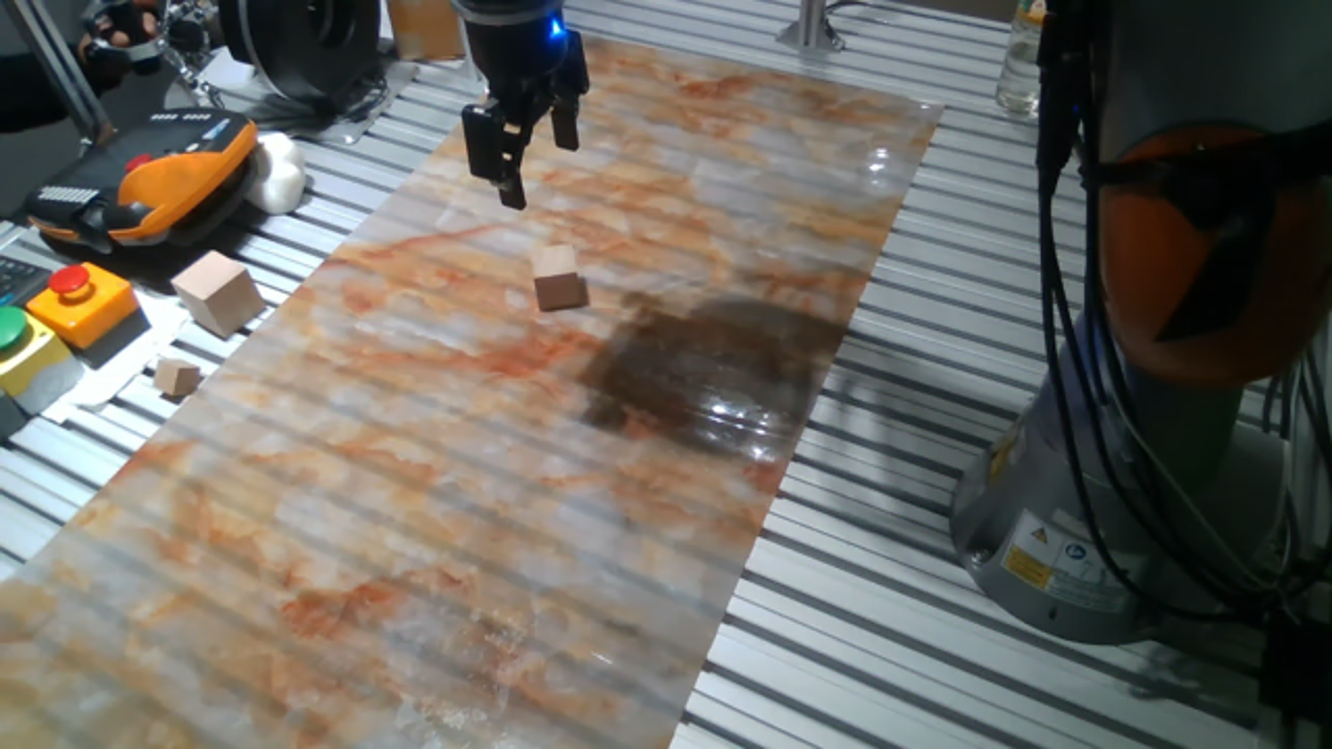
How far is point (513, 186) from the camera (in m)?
0.783
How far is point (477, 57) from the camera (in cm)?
72.4
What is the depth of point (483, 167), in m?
0.752
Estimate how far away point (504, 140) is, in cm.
76.1
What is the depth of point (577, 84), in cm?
82.4
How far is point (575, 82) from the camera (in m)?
0.829
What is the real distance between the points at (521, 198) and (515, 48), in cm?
13.0
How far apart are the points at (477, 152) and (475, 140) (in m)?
0.016
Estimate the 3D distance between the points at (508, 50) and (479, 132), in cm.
6.4
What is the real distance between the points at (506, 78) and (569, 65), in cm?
10.4
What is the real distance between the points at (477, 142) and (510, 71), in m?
0.059
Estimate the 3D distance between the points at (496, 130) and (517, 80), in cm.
4.3
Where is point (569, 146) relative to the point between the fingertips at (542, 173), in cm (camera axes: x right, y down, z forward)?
2.1, -2.9, 2.3
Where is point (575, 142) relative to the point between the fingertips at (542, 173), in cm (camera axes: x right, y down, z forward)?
2.7, -3.1, 1.6
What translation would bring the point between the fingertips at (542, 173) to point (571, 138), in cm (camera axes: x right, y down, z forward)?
2.4, -3.4, 1.5
